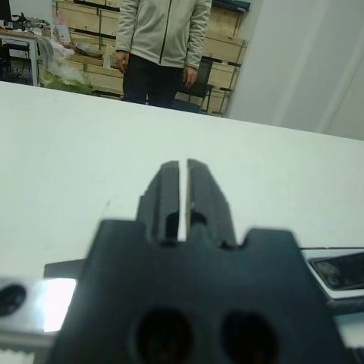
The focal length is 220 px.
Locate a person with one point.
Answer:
[164, 46]

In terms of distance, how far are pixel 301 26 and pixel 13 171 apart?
2.763 meters

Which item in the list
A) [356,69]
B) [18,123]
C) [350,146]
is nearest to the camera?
[18,123]

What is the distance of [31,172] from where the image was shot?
26.7 cm

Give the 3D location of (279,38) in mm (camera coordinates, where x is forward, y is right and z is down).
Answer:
(2229, 983, -1439)

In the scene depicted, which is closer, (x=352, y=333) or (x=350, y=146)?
(x=352, y=333)

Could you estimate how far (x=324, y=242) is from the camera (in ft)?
0.801

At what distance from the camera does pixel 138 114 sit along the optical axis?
59.1 cm

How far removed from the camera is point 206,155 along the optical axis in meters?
0.411

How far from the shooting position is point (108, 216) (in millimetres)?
222

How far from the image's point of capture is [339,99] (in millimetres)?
2311

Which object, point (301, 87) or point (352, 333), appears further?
point (301, 87)

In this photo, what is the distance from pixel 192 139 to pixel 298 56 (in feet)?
7.974

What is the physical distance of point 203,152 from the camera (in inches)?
16.77

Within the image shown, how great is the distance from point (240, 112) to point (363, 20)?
1.365m

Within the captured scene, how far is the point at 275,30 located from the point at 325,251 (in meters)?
2.677

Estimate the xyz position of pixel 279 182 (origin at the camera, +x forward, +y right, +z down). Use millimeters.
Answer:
(365, 159, 1)

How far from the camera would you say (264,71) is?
2.380 m
